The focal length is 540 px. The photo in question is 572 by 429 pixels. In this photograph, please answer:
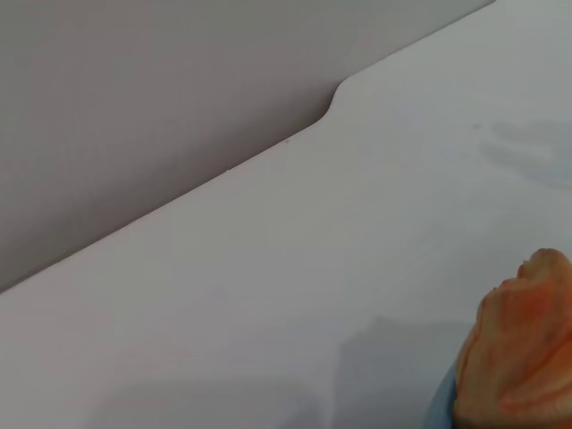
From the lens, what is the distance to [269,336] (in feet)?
0.926

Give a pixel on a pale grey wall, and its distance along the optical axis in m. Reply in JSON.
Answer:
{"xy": [135, 107], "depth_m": 0.304}

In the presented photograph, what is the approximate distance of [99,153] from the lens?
30.7cm

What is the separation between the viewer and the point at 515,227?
338 mm

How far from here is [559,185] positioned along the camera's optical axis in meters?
0.364

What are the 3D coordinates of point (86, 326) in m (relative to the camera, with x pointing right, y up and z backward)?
(-0.099, -0.056, -0.282)

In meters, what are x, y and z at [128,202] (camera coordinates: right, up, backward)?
(-0.096, 0.009, -0.347)

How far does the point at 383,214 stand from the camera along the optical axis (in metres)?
0.340

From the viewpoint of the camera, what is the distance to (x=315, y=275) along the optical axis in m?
0.308

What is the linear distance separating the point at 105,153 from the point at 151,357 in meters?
0.118

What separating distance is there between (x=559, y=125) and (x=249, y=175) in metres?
0.234

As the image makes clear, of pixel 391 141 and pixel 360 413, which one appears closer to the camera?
pixel 360 413

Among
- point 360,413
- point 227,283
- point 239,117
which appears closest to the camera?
point 360,413

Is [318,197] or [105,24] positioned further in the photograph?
[318,197]

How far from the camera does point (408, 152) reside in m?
0.379

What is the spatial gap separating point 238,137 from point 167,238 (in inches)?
3.90

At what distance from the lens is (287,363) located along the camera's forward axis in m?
0.273

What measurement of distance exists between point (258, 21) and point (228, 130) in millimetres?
76
